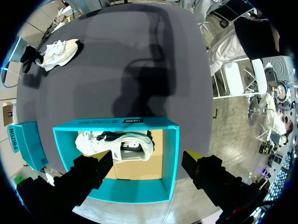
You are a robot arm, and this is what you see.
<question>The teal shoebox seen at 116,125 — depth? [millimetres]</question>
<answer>Its depth is about 232 millimetres.</answer>
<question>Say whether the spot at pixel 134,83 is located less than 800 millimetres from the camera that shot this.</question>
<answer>Yes.</answer>
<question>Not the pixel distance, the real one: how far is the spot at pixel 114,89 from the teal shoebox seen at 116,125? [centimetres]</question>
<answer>Roughly 16.3 centimetres.</answer>
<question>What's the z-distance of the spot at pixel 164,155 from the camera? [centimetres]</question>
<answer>It's roughly 35.7 centimetres from the lens.</answer>
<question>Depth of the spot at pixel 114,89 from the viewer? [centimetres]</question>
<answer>About 33.4 centimetres from the camera.</answer>
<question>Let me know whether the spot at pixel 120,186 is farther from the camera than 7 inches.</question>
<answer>Yes.</answer>
